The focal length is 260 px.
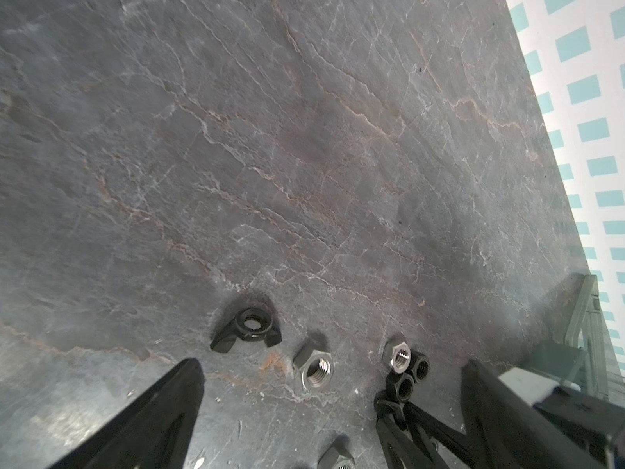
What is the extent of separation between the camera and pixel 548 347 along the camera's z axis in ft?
1.083

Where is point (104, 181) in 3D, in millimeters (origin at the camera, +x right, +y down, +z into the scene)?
(-96, -23, 126)

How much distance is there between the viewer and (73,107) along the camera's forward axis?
0.121 metres

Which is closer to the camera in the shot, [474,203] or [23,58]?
[23,58]

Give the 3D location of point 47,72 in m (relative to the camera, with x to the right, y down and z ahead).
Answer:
(-0.113, -0.065, 0.117)

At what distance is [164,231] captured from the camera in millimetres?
138

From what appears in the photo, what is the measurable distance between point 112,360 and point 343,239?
0.463ft

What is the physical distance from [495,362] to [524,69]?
348 millimetres

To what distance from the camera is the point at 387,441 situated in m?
0.193

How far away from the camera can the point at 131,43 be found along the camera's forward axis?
0.130 m

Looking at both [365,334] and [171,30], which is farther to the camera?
[365,334]

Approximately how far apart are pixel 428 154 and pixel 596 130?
32.9 centimetres

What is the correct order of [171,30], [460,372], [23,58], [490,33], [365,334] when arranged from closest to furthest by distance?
[23,58]
[171,30]
[365,334]
[460,372]
[490,33]

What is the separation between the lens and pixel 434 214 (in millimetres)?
239

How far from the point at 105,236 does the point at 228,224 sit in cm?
5.5

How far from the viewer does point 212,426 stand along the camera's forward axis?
0.150m

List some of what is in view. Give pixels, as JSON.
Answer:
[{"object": "black wing nut", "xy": [251, 325]}]

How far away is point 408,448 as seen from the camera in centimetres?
17.5
